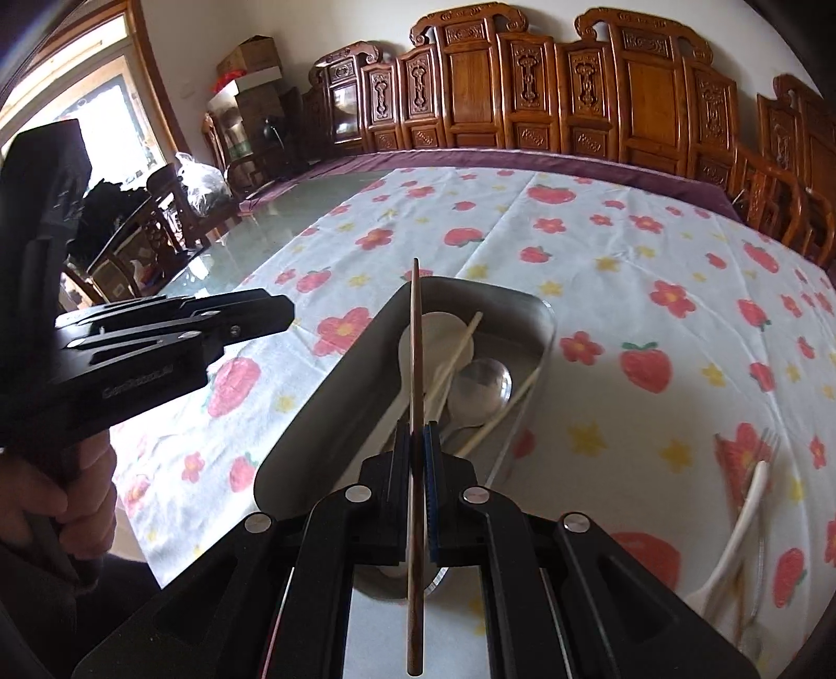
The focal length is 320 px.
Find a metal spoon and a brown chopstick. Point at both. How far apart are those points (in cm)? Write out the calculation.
Metal spoon: pixel (480, 390), depth ≈ 21.7 cm
Brown chopstick: pixel (416, 406), depth ≈ 13.1 cm
Difference across the image ≈ 4.4 cm
Depth difference = 21.7 − 13.1 = 8.6 cm
Distance = √(difference across the image² + depth difference²) = √(4.4² + 8.6²) = 9.7 cm
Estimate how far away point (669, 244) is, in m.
0.30
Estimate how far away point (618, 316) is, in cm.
25.0
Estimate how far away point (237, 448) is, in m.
0.24
